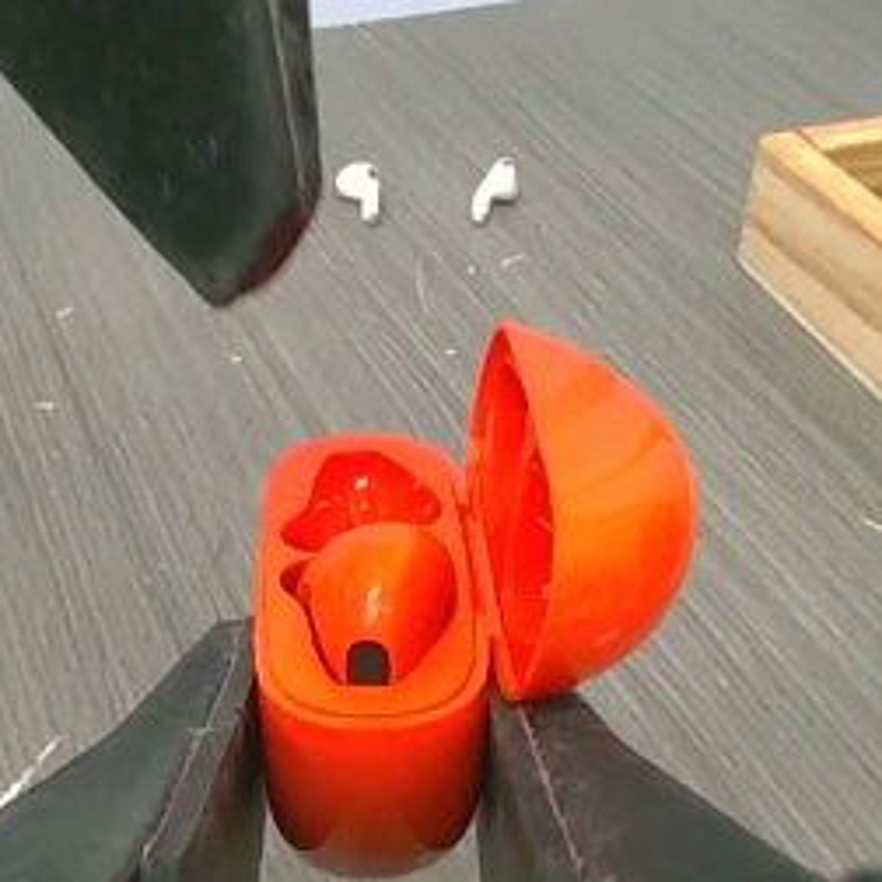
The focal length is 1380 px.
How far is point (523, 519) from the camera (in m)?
0.12
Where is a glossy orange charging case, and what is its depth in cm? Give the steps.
Location: (421, 579)
Edges: (264, 764), (619, 378)
Span in the image = sqrt((619 - 264)^2 + (764 - 378)^2) = 524 px
True span ≈ 4.6 cm
Depth = focal length * true span / span in the image = 1380 * 4.6 / 524 = 12.1 cm
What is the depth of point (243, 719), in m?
0.12
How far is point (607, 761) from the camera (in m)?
0.10
